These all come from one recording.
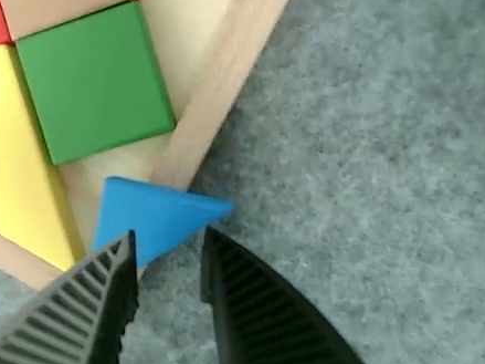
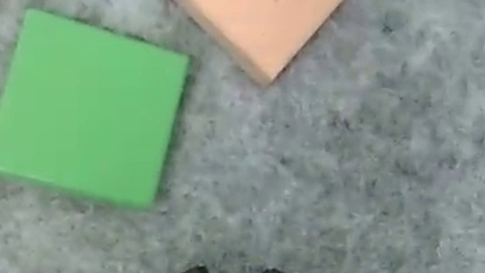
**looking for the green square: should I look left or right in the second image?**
left

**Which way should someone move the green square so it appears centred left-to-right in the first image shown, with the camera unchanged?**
right

